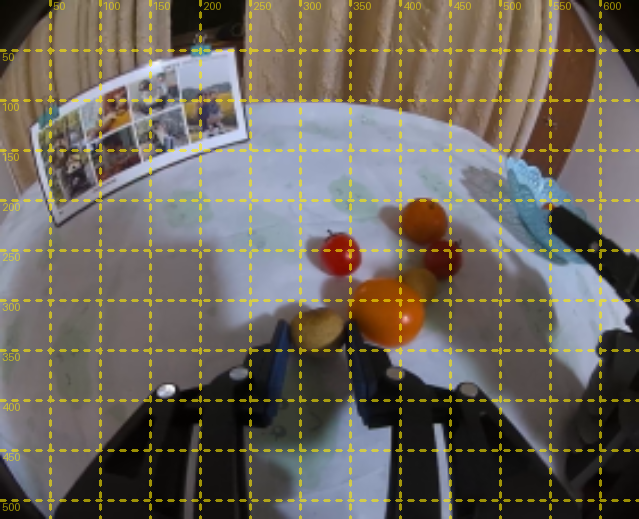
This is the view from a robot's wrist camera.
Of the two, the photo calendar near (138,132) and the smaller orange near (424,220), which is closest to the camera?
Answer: The smaller orange.
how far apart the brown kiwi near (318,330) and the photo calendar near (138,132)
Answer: 29.7 centimetres.
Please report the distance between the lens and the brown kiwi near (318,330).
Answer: 11.0 centimetres.
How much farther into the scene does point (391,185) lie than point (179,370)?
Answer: 13.6 centimetres.
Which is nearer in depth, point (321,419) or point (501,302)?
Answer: Point (321,419).
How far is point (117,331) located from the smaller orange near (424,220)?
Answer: 23.3 centimetres.
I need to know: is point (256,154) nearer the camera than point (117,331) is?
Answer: No.
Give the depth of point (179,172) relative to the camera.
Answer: 23.9 centimetres.
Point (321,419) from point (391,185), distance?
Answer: 22.8 centimetres.
